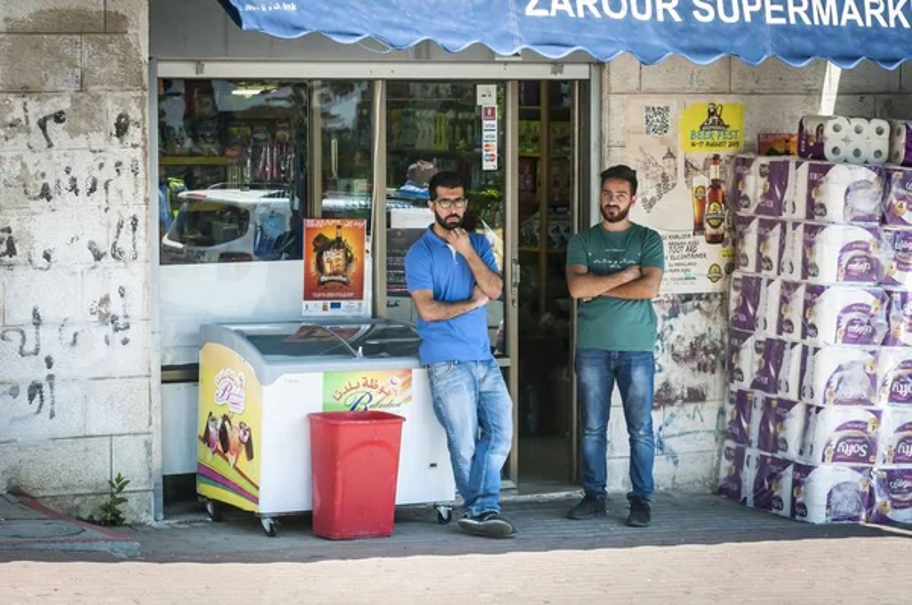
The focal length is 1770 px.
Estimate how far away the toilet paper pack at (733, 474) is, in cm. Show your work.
Opposite edges: (734, 443), (729, 498)
True size ≈ 33.7 cm
Size in pixels = √((734 − 729)² + (498 − 443)²) = 55 px
Depth = focal length × true size ÷ size in pixels = 1770 × 33.7 ÷ 55 = 1084.5 cm
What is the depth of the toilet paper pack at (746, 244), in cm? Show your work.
Opposite edges: (746, 216), (744, 272)
True size ≈ 33.5 cm
Size in pixels = √((746 − 744)² + (272 − 216)²) = 56 px
Depth = focal length × true size ÷ size in pixels = 1770 × 33.5 ÷ 56 = 1058.8 cm
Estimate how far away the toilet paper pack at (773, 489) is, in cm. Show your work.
Opposite edges: (774, 456), (774, 513)
True size ≈ 33.7 cm
Size in pixels = 513 − 456 = 57 px
Depth = focal length × true size ÷ size in pixels = 1770 × 33.7 ÷ 57 = 1046.5 cm
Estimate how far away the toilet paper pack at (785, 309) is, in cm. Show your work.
Opposite edges: (785, 280), (785, 338)
True size ≈ 33.1 cm
Size in pixels = 338 − 280 = 58 px
Depth = focal length × true size ÷ size in pixels = 1770 × 33.1 ÷ 58 = 1010.1 cm
